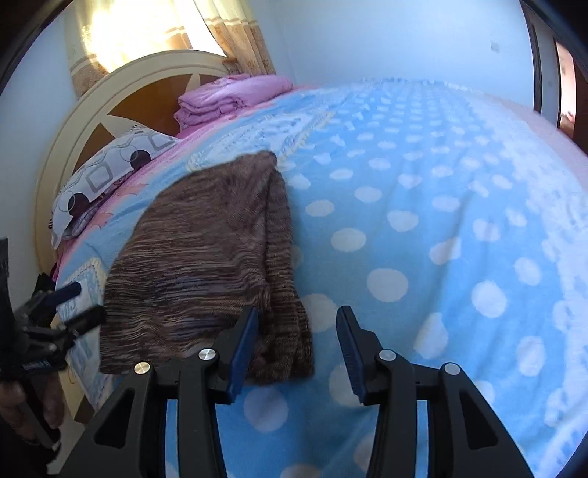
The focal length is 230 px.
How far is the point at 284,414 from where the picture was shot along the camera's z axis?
0.104 m

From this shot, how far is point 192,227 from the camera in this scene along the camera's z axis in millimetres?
202

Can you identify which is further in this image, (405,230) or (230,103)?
(230,103)

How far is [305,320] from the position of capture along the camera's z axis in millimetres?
137

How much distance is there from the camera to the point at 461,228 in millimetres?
158

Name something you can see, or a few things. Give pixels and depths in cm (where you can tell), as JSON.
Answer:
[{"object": "printed fabric pillow", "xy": [107, 173]}, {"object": "fleecy blue blanket", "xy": [422, 228], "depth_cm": 17.2}, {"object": "headboard", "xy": [92, 121]}, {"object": "brown garment", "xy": [206, 257], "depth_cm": 17.0}]

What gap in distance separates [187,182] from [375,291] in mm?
259

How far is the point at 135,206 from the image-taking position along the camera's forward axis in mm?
364

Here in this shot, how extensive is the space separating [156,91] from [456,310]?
54.51 inches

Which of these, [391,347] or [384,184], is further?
[384,184]

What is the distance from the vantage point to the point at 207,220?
203 millimetres

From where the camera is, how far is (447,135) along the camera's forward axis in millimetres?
291

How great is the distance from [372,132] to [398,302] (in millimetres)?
339

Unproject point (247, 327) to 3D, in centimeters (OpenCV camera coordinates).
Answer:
(-2.1, 3.2, 9.2)

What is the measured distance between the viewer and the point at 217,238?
7.12 inches

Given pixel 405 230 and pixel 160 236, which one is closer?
pixel 405 230

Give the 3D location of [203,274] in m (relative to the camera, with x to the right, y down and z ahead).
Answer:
(-0.070, 0.016, 0.159)

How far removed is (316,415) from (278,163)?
31.5 cm
